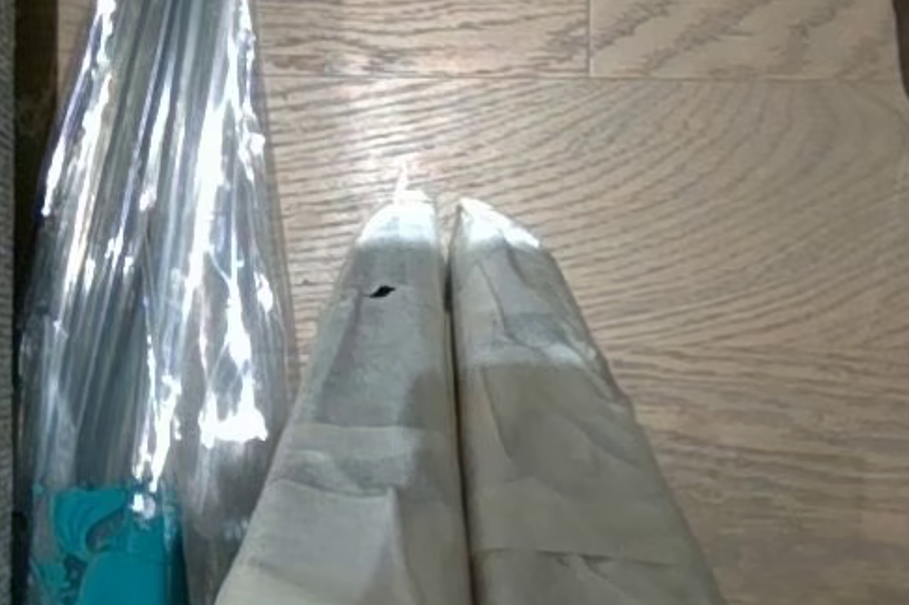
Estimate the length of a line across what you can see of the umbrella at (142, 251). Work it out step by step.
Real size: about 11.2 cm
Edges: (38, 250), (280, 253)
Size in the image = sqrt((280 - 38)^2 + (253 - 250)^2) = 242 px
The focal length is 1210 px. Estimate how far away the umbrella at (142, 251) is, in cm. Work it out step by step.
Distance = focal length * real size / size in the image = 1210 * 11.2 / 242 = 56.0 cm
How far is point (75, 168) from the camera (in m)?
0.555
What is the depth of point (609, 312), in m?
0.593
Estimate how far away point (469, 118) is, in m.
0.594
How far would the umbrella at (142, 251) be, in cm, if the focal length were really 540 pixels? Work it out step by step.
Distance = focal length * real size / size in the image = 540 * 11.2 / 242 = 25.0 cm
